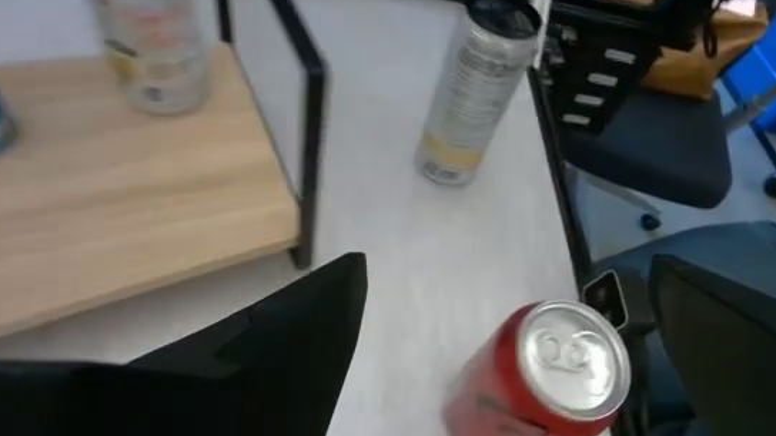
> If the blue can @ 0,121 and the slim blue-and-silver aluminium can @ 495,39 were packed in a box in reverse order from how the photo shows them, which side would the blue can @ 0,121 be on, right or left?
right
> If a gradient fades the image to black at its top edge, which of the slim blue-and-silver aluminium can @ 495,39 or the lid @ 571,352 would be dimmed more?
the slim blue-and-silver aluminium can
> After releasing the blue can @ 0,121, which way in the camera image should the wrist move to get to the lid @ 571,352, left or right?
right
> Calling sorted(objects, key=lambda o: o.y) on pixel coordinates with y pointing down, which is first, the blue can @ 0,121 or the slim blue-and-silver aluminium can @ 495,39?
the slim blue-and-silver aluminium can
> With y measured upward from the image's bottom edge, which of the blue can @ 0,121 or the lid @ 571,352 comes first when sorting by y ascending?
the lid
